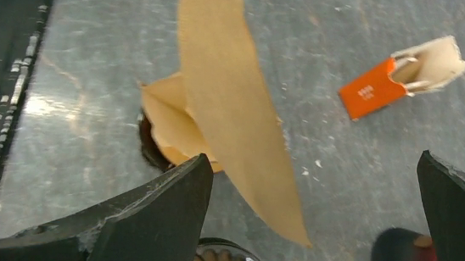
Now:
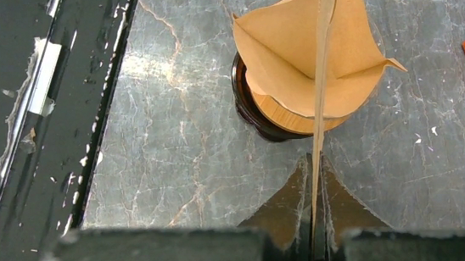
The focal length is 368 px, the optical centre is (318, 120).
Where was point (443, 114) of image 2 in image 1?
[325, 149]
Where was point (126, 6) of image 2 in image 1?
[26, 60]
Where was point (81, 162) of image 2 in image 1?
out of view
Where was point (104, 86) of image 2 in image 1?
[2, 137]
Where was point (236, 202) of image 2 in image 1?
hidden
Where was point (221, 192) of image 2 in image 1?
hidden
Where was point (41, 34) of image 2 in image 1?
out of view
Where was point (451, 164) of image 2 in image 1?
[333, 191]
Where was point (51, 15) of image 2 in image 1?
out of view
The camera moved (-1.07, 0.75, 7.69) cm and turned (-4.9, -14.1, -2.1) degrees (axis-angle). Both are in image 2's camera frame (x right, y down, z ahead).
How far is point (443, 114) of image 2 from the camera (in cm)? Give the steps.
Same point in image 1: (325, 149)
Lens distortion: small
Corrected for the turn = (325, 149) rotated by (4.9, 14.1, 2.1) degrees = (417, 120)
Disparity in x = 417 - 443 = -26 px
Pixels from centre = 417 - 318 = 99 px
Depth = (focal length * move right - pixels from centre * move ahead) / disparity = (368 * (-1.07) - 99 * 7.69) / (-26) = (-393.76 - 761.31) / (-26) = -1155.07 / (-26) = 44.4 cm
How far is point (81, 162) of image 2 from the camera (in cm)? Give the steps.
Same point in image 1: out of view, so can't triangulate
Depth: about 34.3 cm
